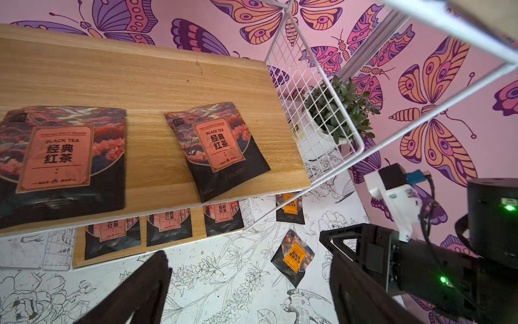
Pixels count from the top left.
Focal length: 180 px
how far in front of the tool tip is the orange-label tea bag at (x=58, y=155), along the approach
roughly 2.3 inches
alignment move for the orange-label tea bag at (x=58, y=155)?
5.6 inches left; 1.2 inches up
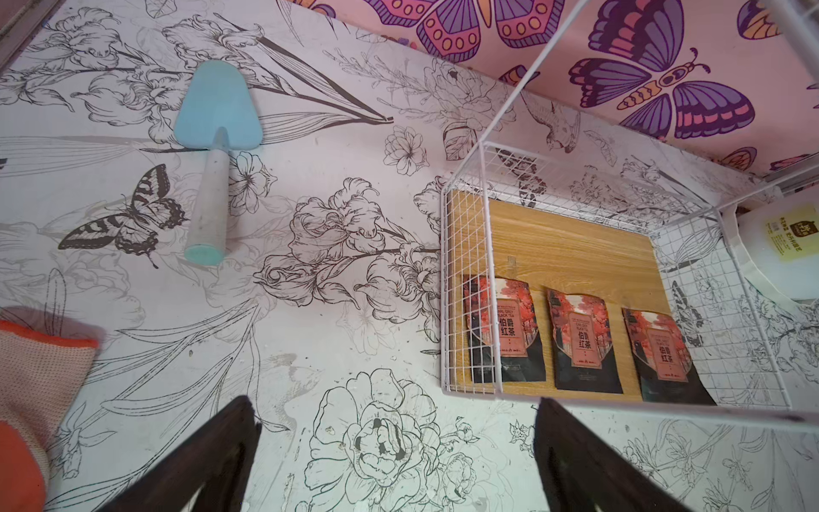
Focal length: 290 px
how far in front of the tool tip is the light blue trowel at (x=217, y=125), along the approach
roughly 9.0 inches
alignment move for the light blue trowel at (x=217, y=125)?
6.6 inches left; 2.6 inches up
